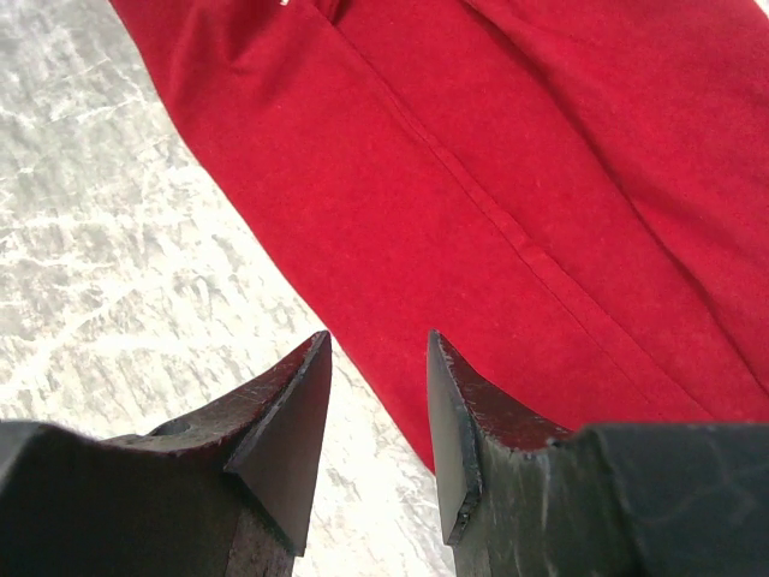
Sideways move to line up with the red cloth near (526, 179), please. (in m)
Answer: Close to 0.073 meters to the right.
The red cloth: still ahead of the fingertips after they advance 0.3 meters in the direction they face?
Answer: No
